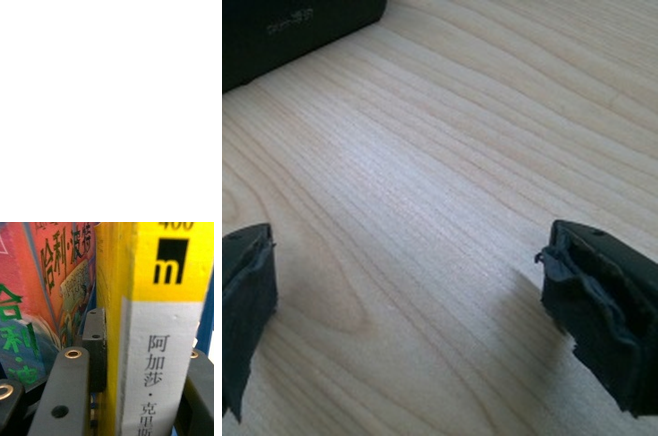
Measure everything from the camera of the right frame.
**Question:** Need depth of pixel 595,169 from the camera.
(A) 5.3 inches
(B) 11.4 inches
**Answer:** A

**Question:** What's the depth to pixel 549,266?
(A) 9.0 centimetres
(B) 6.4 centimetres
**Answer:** A

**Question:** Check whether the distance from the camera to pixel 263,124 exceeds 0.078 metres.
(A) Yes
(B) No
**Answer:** A

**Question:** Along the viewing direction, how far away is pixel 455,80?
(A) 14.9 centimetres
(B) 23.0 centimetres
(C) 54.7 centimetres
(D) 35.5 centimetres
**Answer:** A

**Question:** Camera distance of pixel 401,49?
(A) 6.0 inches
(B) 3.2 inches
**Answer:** A

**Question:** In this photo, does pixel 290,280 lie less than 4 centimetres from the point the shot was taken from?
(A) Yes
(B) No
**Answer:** B

